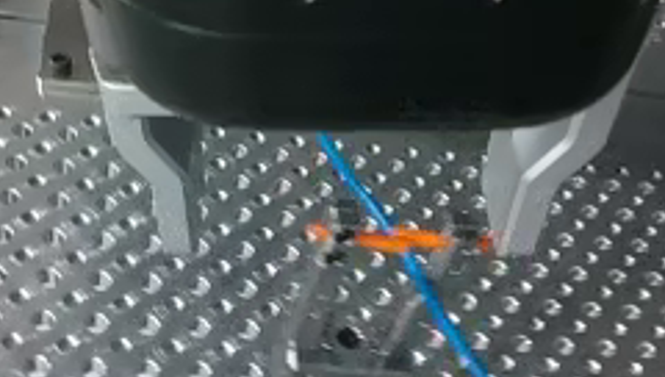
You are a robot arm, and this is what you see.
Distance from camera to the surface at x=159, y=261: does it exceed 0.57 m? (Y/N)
N
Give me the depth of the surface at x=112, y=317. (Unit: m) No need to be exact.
approximately 0.33 m
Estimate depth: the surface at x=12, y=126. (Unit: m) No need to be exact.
approximately 0.38 m
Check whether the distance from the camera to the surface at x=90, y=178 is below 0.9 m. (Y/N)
Y
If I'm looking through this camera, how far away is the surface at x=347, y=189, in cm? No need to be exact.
approximately 40 cm
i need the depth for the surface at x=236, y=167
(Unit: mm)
approximately 397 mm
